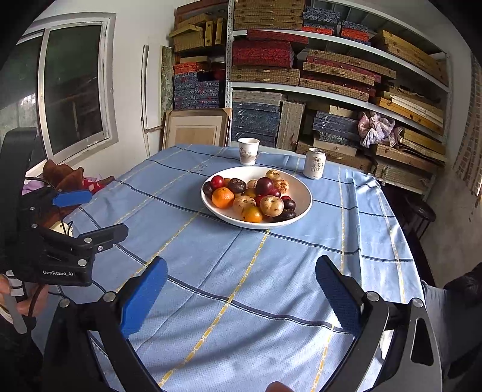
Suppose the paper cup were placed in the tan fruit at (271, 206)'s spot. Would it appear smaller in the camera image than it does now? no
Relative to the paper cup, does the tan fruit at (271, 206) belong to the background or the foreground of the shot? the foreground
